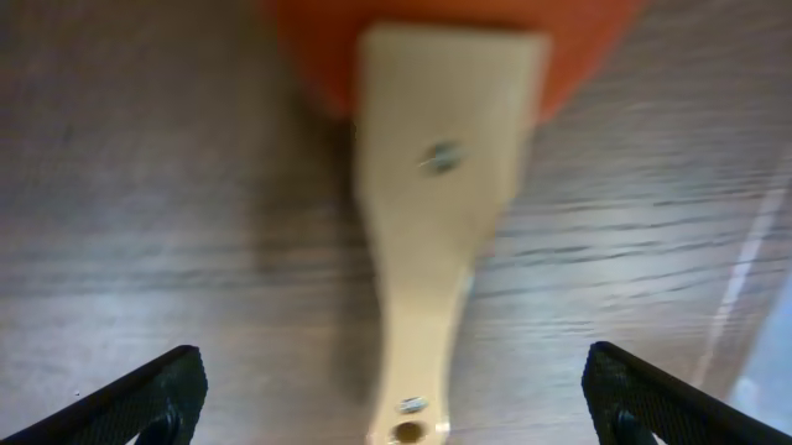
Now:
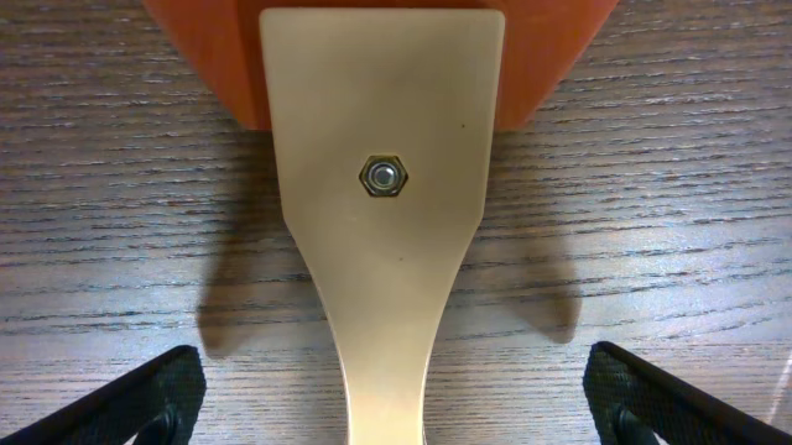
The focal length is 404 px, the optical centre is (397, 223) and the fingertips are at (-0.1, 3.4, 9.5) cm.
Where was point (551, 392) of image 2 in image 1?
[540, 343]
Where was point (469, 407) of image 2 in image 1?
[476, 357]
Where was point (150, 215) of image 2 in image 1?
[204, 184]
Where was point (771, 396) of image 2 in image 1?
[709, 343]
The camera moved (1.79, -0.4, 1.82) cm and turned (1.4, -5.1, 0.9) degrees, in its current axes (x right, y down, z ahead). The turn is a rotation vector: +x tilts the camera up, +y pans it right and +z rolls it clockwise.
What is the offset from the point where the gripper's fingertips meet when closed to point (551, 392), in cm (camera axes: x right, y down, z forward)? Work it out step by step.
In image 1: (540, 343)
Lens distortion: small
With the camera's turn undone = (540, 343) rotated by (-1.4, 5.1, -0.9) degrees = (585, 356)
Parallax in y = 356 − 392 = -36 px
Pixels from centre = 356 − 223 = 133 px
Depth = (focal length × move down − pixels from centre × move ahead) / parallax = (404 × (-0.4) − 133 × 1.82) / (-36) = (-161.6 − 242.06) / (-36) = -403.66 / (-36) = 11.2 cm
Right of the camera = (x − centre x) × depth / focal length = (551 − 397) × 11.2 / 404 = 4.3 cm
Down from the camera = (y − centre y) × depth / focal length = (392 − 223) × 11.2 / 404 = 4.7 cm
Offset = (right, down, depth) − fingertips = (4.3, 4.7, 11.2) − (-0.1, 3.4, 9.5) = (4.4, 1.3, 1.7) cm
Between the fingers? no
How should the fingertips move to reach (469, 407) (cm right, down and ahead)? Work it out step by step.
In image 1: (476, 357)
Lens distortion: small
With the camera's turn undone = (476, 357) rotated by (-1.4, 5.1, -0.9) degrees = (517, 370)
Parallax in x = 517 − 469 = 48 px
Pixels from centre = 517 − 397 = 120 px
Depth = (focal length × move right − pixels from centre × move ahead) / parallax = (404 × 1.79 − 120 × 1.82) / 48 = (723.16 − 218.4) / 48 = 504.76 / 48 = 10.5 cm
Right of the camera = (x − centre x) × depth / focal length = (469 − 397) × 10.5 / 404 = 1.9 cm
Down from the camera = (y − centre y) × depth / focal length = (407 − 223) × 10.5 / 404 = 4.8 cm
Offset = (right, down, depth) − fingertips = (1.9, 4.8, 10.5) − (-0.1, 3.4, 9.5) = (2.0, 1.4, 1.0) cm
Between the fingers? maybe
